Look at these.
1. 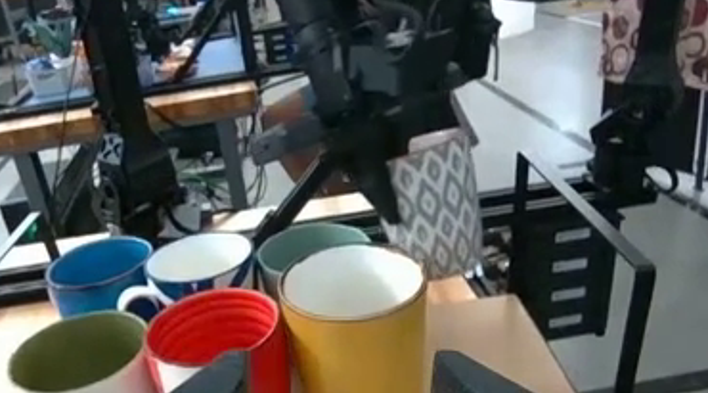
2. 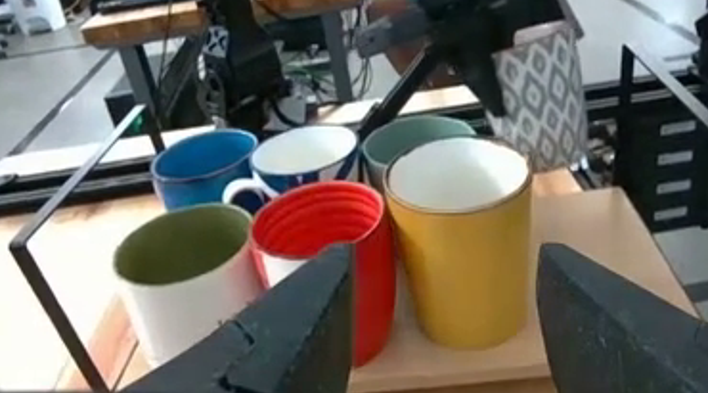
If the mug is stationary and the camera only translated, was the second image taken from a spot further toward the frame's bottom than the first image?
yes
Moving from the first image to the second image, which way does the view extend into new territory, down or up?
down
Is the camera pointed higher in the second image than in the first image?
no
